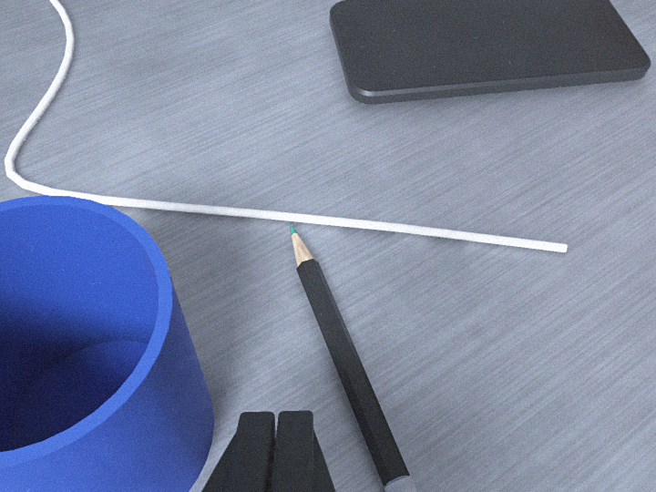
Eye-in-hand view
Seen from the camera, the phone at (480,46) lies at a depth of 12.2 inches.
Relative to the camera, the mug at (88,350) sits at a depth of 8.5 inches.
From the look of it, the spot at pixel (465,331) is 9.0 inches from the camera.
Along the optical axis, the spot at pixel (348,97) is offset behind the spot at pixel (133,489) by 5.5 inches.
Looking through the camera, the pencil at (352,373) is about 8.2 inches away.
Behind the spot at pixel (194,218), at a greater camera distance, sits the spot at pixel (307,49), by 2.5 inches.
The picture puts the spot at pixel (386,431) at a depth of 7.8 inches.
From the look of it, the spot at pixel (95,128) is 11.1 inches from the camera.
